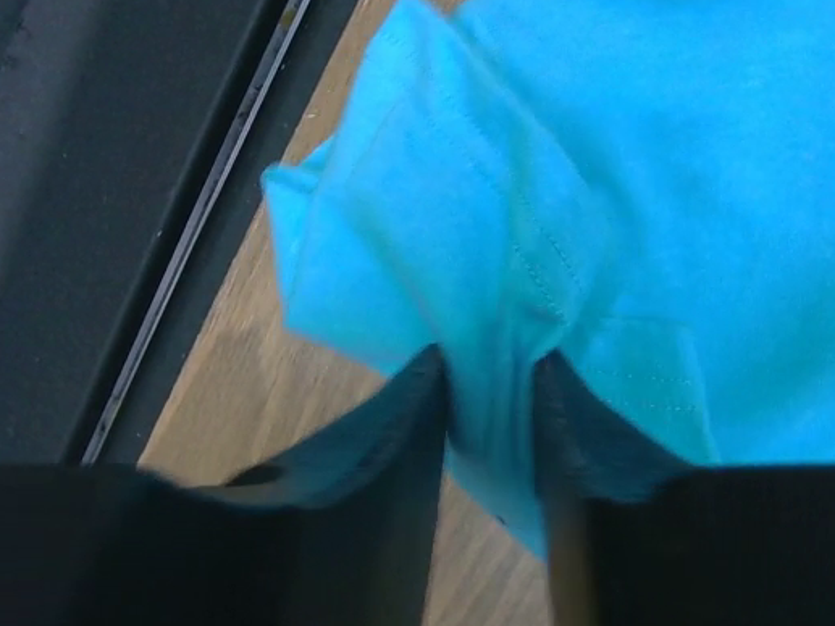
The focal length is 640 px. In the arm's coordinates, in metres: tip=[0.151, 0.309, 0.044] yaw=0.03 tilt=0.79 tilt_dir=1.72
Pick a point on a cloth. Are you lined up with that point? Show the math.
Cloth: at (708, 157)
Going straight down, the gripper lands at: (489, 356)
Gap right in the image ≈ 0.050 m
Gap up in the image ≈ 0.046 m
Image right, in the arm's axes = (cos(yaw), sin(yaw)) = (cos(0.03), sin(0.03)) = (1.000, 0.030)
Image up, in the arm's axes = (-sin(yaw), cos(yaw)) = (-0.030, 1.000)
Move = gap right · image right + gap up · image up = 0.050 · (1.000, 0.030) + 0.046 · (-0.030, 1.000) = (0.049, 0.048) m
Goal = tip + move = (0.151, 0.309) + (0.049, 0.048) = (0.200, 0.357) m
Distance to move = √(0.049² + 0.048²) = 0.069 m
Lined up (within 0.02 m)? 0.069 ≥ 0.02, so no
